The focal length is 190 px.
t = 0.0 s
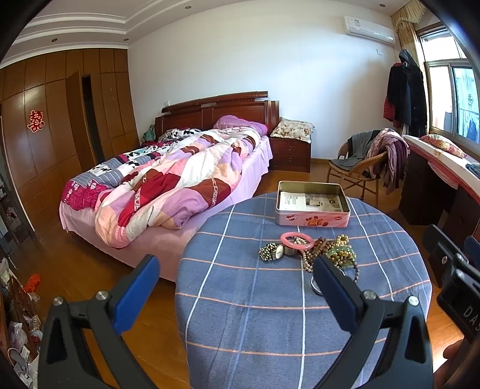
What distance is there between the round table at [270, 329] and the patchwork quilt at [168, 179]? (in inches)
35.8 in
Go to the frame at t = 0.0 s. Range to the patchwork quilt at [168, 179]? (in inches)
38.0 in
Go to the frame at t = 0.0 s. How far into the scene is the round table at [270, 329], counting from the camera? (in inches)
9.0 in
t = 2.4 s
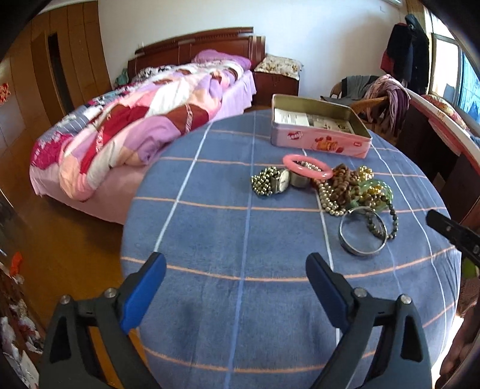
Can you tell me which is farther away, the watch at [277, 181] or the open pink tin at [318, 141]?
the open pink tin
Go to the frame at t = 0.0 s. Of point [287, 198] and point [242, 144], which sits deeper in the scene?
point [242, 144]
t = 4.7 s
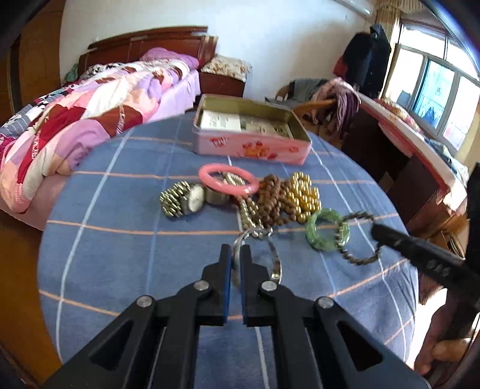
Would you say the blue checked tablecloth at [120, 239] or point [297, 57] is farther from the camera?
point [297, 57]
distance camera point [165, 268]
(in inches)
6.1 in
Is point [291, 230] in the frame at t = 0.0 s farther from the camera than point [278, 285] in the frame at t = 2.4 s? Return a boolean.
true
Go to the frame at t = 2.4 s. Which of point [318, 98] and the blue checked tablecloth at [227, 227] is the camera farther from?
point [318, 98]
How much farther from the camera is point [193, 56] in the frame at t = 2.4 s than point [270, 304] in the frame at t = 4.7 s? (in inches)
65.3 in
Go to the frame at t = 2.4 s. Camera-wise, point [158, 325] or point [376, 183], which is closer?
point [158, 325]
